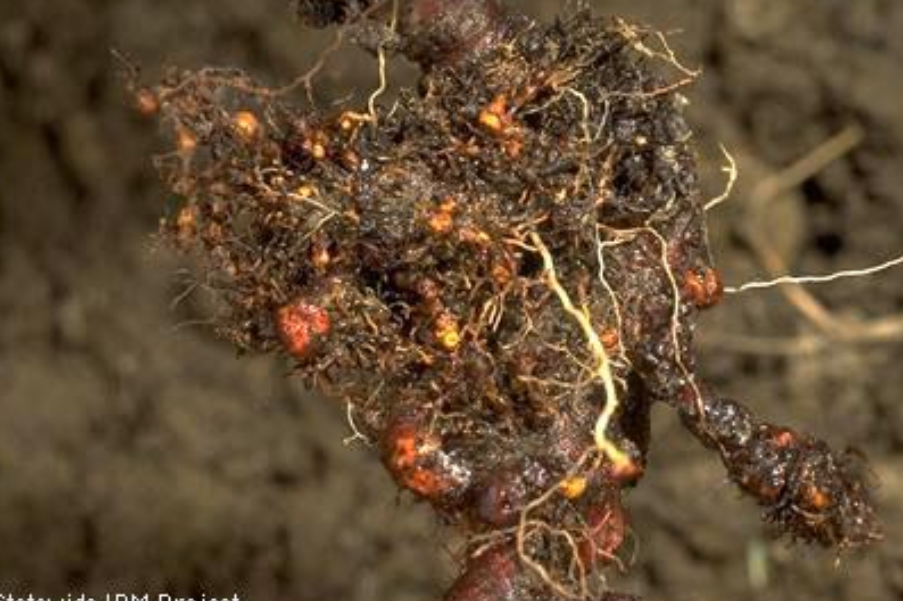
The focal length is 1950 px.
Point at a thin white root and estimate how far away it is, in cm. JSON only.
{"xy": [597, 356], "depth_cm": 28.1}
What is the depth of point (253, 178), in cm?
28.7
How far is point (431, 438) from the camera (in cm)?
28.1
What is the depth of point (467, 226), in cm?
28.0
